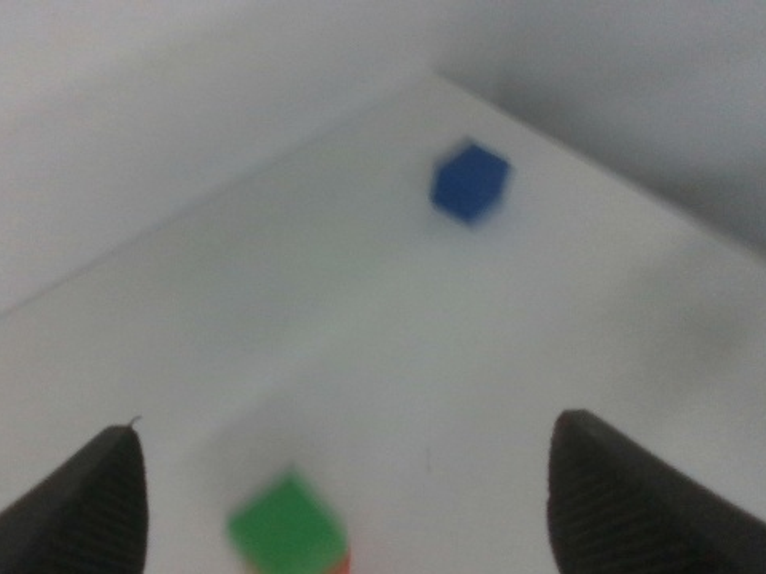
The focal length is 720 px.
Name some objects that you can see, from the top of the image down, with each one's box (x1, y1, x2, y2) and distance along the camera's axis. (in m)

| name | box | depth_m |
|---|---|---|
| blue cube | [431, 144, 511, 225] | 0.651 |
| green cube | [228, 472, 348, 574] | 0.404 |

